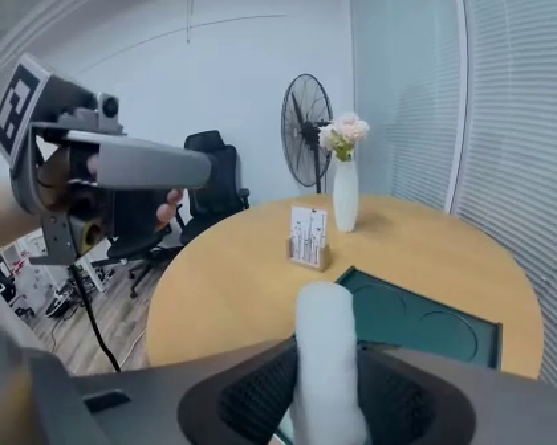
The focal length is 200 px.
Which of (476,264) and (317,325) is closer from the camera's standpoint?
(317,325)

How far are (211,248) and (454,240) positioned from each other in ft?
2.45

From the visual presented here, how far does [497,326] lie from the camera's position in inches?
5.30

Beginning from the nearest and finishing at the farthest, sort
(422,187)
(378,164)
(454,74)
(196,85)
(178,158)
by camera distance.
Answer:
(178,158) → (454,74) → (422,187) → (378,164) → (196,85)

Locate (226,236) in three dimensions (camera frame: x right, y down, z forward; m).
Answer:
(-0.176, 0.045, 0.678)

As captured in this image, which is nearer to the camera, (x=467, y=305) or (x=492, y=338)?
(x=492, y=338)

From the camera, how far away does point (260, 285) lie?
0.43m

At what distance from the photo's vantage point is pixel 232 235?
2.239 ft

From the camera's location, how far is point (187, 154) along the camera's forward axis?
0.13m

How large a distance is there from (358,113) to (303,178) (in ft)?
2.25

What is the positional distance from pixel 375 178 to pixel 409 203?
571 mm

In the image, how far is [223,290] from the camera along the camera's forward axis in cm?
43.0

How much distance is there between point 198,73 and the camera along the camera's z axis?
155.6cm

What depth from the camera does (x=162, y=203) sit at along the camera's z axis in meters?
0.16

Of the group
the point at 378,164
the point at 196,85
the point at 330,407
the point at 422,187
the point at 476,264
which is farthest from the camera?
the point at 196,85

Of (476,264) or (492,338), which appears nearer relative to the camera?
(492,338)

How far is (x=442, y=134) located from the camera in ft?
2.00

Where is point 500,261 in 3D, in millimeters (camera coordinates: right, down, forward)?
(578, 92, 318)

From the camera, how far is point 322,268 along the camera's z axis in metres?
0.44

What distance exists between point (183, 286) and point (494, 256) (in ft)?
2.70

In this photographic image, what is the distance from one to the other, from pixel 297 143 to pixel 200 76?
1.07 meters

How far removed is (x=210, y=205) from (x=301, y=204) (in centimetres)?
125.4

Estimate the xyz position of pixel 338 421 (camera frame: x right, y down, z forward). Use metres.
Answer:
(0.027, 0.109, 0.075)
